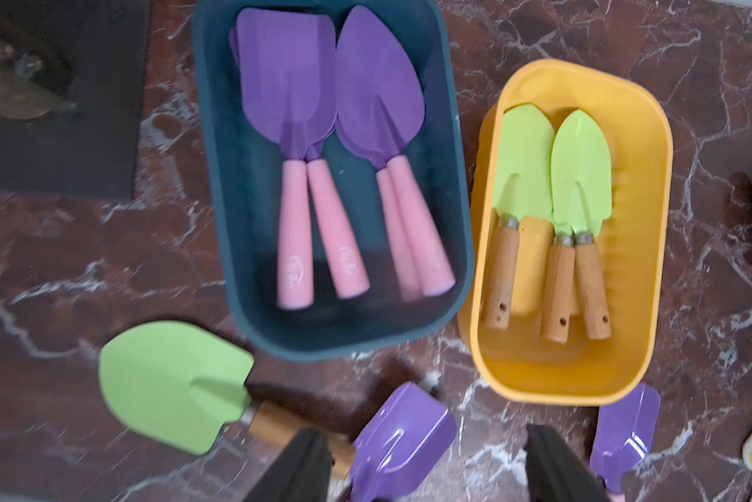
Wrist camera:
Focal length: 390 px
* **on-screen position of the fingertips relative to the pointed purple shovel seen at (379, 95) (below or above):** Below.
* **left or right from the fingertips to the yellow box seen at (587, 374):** Right.
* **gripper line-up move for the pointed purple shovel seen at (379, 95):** 3.6 cm to the left / 3.5 cm up.
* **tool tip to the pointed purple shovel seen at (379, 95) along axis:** 25.6 cm.
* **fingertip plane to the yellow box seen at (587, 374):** 18.5 cm.
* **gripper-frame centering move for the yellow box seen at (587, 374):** 14.1 cm to the right / 17.2 cm down.
